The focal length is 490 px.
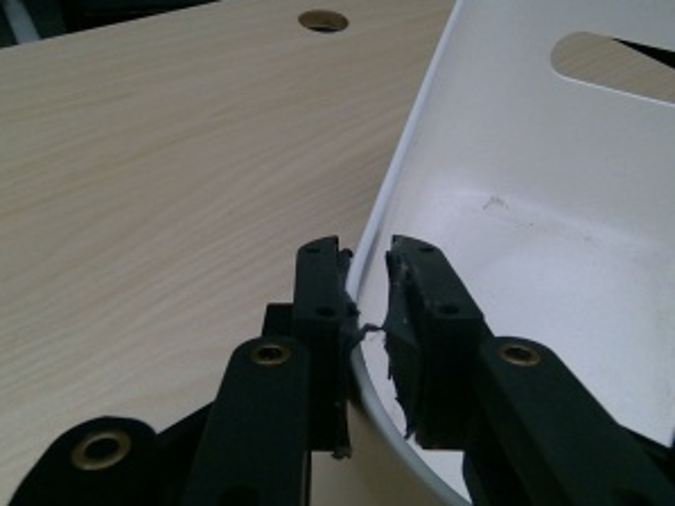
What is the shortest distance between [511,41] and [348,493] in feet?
0.77

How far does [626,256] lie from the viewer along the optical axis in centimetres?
28.8

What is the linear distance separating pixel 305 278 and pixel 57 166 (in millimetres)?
291

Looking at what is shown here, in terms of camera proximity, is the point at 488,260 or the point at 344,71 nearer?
the point at 488,260

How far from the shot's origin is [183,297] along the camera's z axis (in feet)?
0.85

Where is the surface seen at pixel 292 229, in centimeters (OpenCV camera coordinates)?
(-2.8, -1.4, 29.9)

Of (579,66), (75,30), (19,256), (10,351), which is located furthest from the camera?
(75,30)

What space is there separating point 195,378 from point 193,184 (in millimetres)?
139

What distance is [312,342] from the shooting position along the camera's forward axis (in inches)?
3.20

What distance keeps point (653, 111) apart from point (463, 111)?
0.323ft

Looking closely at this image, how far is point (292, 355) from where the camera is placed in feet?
0.24

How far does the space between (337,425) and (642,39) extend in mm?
262

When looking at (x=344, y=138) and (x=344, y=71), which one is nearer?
(x=344, y=138)

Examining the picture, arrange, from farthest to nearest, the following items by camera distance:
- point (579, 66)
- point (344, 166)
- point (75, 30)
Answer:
point (75, 30) → point (579, 66) → point (344, 166)

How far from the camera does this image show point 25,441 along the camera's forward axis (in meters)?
0.20

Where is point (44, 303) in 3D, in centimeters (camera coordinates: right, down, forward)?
(-15.1, 2.6, 24.7)

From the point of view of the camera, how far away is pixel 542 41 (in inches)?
10.20

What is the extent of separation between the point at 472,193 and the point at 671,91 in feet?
0.97

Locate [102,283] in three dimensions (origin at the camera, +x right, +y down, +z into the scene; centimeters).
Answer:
(-12.6, 1.6, 25.9)

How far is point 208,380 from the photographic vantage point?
229mm

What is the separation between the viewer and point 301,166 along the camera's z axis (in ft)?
1.12

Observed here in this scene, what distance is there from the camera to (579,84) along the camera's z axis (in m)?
0.27

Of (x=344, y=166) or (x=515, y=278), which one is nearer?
(x=515, y=278)
